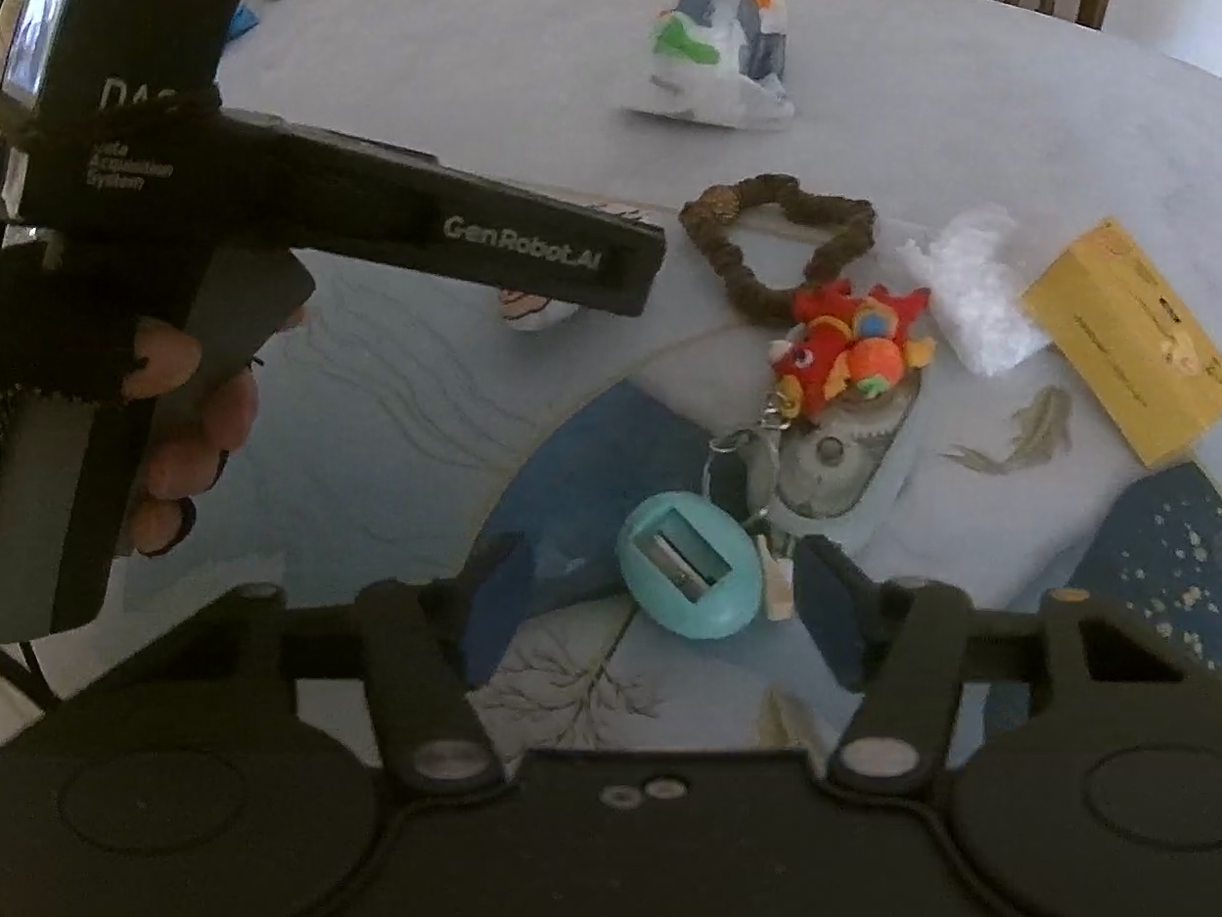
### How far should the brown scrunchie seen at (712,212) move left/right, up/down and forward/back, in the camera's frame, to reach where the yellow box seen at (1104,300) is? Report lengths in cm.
11.2 centimetres right, then 3.8 centimetres down, then 7.6 centimetres back

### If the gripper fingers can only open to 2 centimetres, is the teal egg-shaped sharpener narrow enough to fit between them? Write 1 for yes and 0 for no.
0

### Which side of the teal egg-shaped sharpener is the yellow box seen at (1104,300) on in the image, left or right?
Right

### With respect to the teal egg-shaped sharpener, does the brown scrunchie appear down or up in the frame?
Up

